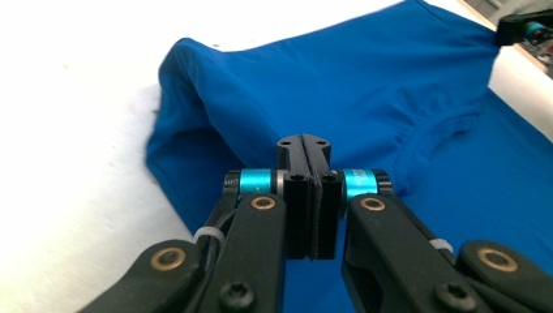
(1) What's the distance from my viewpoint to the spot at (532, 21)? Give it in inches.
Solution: 10.2 inches.
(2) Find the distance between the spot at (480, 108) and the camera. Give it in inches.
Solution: 10.9 inches.
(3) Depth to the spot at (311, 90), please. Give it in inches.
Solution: 8.1 inches.
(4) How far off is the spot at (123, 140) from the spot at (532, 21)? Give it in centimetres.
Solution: 35.4 centimetres.
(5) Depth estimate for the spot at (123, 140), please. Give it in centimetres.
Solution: 15.0 centimetres.
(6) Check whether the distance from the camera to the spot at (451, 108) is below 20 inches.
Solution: Yep.
